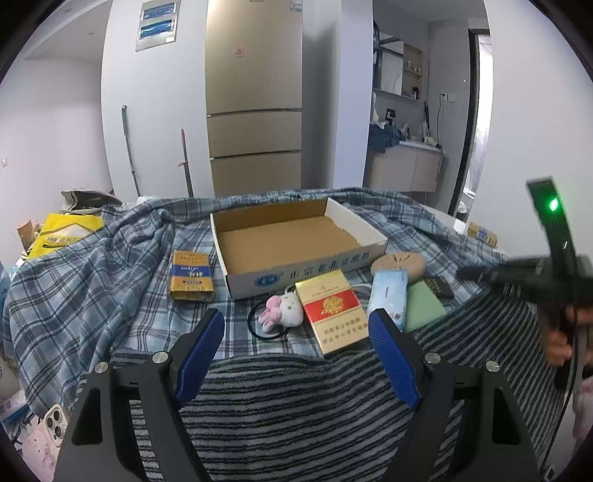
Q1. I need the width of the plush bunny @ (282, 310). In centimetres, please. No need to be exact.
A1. Approximately 3 cm.

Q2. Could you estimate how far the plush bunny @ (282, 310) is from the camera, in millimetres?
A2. 228 mm from the camera.

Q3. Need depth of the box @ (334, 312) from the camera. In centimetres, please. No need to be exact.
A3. Somewhere near 22 cm.

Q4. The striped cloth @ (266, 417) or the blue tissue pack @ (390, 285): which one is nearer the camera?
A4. The striped cloth.

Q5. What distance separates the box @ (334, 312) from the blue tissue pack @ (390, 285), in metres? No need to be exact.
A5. Roughly 0.08 m.

